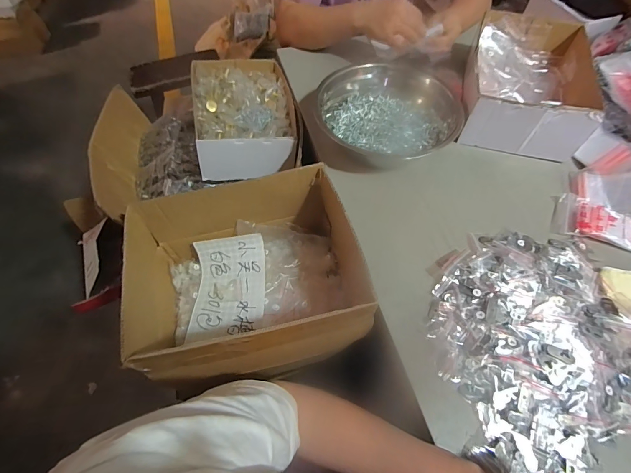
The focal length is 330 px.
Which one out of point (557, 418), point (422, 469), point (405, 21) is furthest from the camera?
point (405, 21)

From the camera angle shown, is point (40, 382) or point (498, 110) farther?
point (40, 382)

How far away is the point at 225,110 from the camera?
0.721 m

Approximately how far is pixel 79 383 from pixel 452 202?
138.6 centimetres

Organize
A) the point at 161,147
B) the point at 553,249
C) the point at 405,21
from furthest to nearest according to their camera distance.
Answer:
the point at 161,147 → the point at 405,21 → the point at 553,249

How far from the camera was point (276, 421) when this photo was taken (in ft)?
1.088

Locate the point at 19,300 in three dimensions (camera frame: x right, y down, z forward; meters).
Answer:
(-1.286, 0.277, 1.440)

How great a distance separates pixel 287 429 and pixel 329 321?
0.126m

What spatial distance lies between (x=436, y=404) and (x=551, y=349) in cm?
15.0

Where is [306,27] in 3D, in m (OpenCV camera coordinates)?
(-0.020, -0.451, 0.717)

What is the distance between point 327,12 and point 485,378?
718 mm

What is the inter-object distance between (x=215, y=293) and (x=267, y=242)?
0.139 meters

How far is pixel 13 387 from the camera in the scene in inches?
45.10

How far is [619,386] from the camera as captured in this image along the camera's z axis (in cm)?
39.0

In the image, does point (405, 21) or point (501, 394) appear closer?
point (501, 394)

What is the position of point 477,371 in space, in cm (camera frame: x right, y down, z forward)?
(19.6, 16.4, 40.2)

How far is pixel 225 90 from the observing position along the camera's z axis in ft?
2.386

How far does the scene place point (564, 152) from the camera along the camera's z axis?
575 millimetres

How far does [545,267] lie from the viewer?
1.513 ft

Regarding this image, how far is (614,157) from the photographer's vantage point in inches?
21.70

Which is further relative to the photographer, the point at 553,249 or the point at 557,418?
the point at 553,249

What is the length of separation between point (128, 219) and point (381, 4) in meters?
0.596

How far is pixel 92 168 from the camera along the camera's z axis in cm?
61.9
